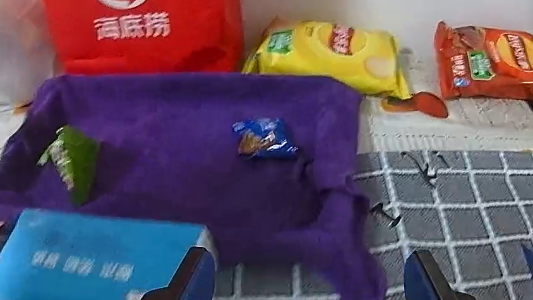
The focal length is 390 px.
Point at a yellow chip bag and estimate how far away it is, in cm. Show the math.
Location: (328, 50)
Edge pixels: (258, 43), (402, 67)
Apparent span = sqrt((402 - 258)**2 + (67 - 43)**2) = 146 px
True span ~ 17.1 cm
Distance = focal length * true span / apparent span = 390 * 17.1 / 146 = 45.7 cm
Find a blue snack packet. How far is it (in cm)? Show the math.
Location: (264, 138)
Edge pixels: (238, 139), (290, 139)
Apparent span = 290 - 238 = 52 px
True span ~ 4.9 cm
Distance = focal length * true span / apparent span = 390 * 4.9 / 52 = 36.8 cm
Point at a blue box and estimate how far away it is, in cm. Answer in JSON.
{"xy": [88, 271], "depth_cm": 20.5}
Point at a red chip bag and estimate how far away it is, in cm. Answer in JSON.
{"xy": [498, 62], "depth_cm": 45.4}
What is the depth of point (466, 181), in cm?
34.5
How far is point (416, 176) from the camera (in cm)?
34.8
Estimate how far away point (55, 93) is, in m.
0.383
